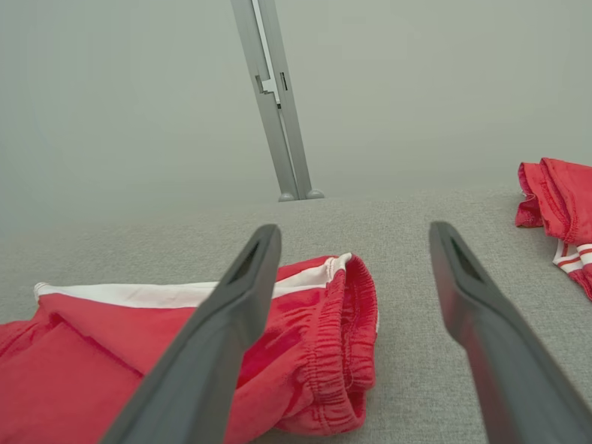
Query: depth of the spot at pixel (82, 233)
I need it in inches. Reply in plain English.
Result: About 22.1 inches from the camera.
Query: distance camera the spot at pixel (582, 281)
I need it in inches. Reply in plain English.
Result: Estimated at 10.2 inches.
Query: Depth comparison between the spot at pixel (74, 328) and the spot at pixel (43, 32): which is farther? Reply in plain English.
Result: The spot at pixel (43, 32) lies farther out.
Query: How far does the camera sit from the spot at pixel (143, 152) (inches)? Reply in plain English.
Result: Approximately 34.7 inches.
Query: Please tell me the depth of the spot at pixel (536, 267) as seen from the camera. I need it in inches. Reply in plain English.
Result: About 11.4 inches.
